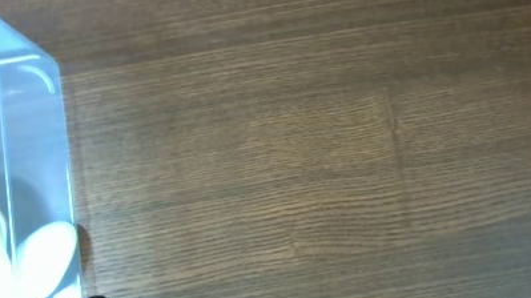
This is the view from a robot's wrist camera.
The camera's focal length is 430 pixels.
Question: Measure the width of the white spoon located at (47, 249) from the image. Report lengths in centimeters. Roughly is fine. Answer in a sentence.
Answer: The real-world width of the white spoon located at (47, 249) is close to 3 cm.

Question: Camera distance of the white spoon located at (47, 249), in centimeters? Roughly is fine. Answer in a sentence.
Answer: Seen from the camera, the white spoon located at (47, 249) lies at a depth of 25 cm.

